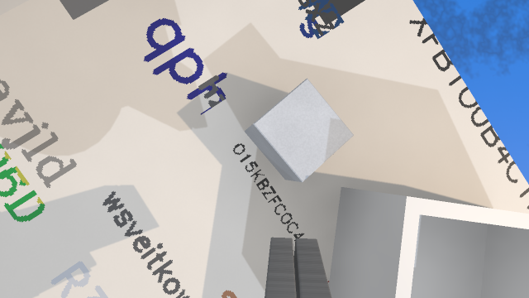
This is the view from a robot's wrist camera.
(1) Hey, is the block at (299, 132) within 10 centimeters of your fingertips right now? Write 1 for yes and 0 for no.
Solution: 1
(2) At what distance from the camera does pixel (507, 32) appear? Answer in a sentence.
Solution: It's about 20.7 centimeters away.
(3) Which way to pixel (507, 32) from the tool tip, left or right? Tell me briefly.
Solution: Right, I think.
